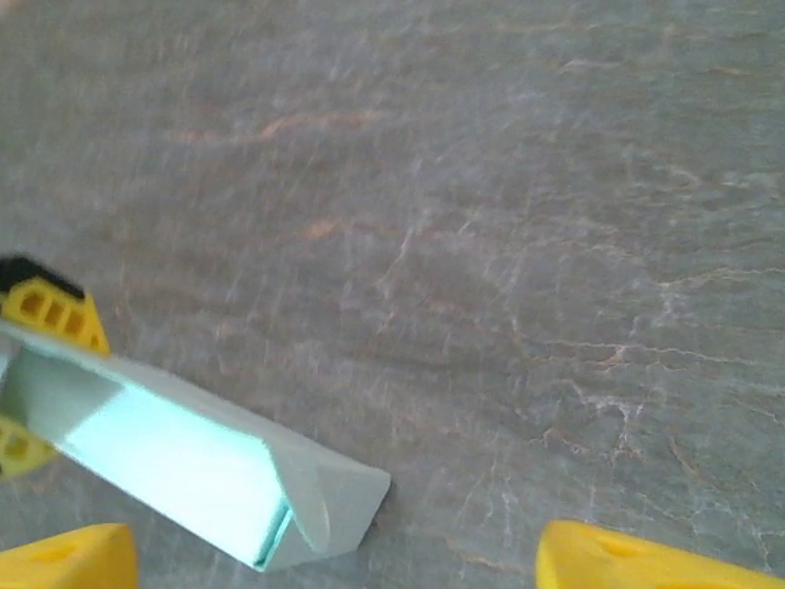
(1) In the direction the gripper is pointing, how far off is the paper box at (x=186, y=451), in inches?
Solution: Around 4.0 in to go.
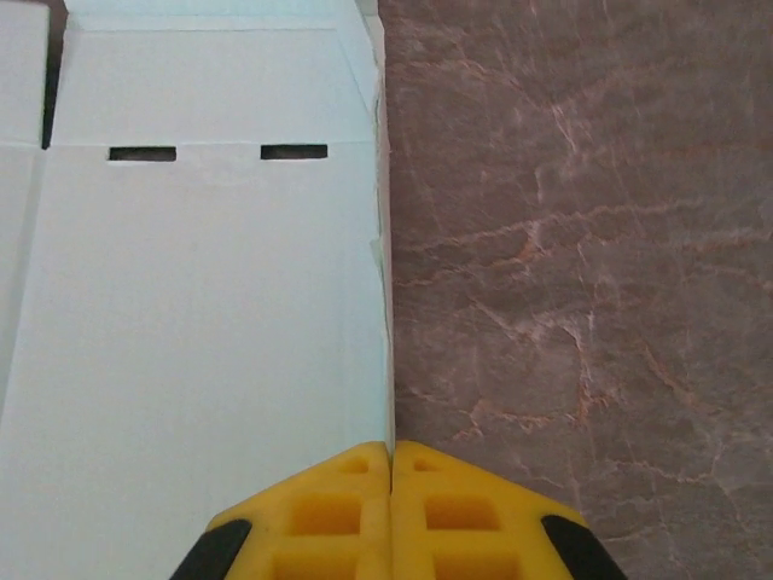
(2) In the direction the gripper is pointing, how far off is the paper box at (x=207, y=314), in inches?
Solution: Around 1.7 in to go.
